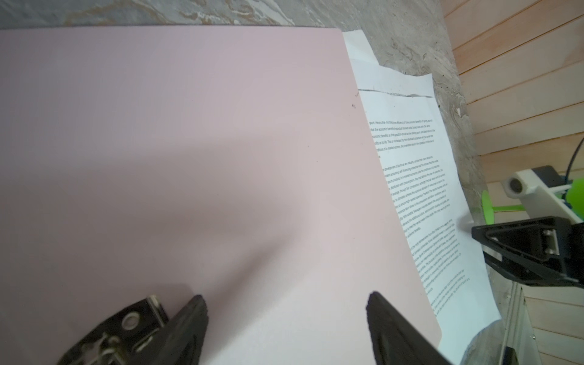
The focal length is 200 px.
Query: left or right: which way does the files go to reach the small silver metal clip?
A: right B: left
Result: B: left
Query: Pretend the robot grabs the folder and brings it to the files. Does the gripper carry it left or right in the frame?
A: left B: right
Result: B: right
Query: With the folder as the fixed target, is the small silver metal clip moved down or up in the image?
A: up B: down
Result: A: up
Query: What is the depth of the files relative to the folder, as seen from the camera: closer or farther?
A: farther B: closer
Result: A: farther
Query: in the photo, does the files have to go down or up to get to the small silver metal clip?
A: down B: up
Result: A: down
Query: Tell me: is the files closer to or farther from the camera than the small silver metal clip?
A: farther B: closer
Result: A: farther
